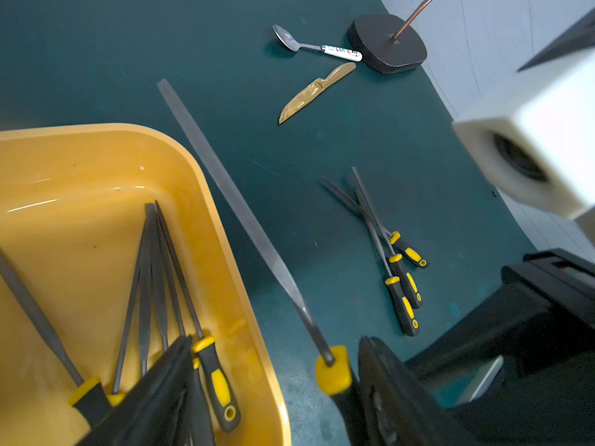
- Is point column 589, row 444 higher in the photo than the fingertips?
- No.
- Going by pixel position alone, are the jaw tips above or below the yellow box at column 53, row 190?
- The jaw tips appear below the yellow box at column 53, row 190 in the image.
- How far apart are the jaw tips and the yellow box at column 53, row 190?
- The Euclidean distance from the gripper fingertips to the yellow box at column 53, row 190 is 20.4cm.
